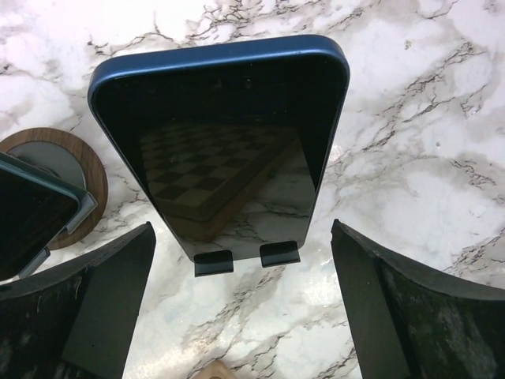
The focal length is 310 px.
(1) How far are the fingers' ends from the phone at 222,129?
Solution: Around 0.066 meters, I'd say.
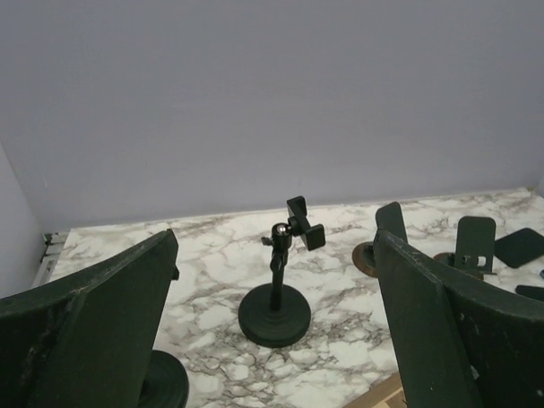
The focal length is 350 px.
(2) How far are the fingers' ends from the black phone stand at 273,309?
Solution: Around 0.412 meters, I'd say.
